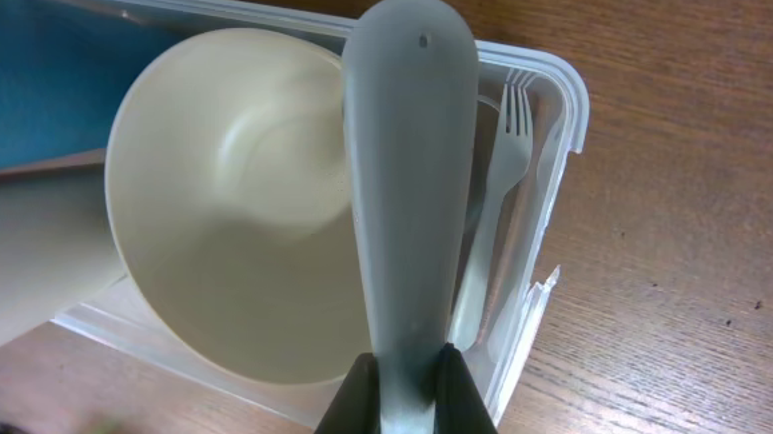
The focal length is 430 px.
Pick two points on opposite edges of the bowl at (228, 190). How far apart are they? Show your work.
True size ≈ 16.5 cm
Edges: (212, 32), (250, 378)
Size in pixels = √((250 - 212)² + (378 - 32)²) = 348 px
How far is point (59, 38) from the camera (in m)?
0.194
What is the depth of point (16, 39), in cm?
17.7
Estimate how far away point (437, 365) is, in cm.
8.6
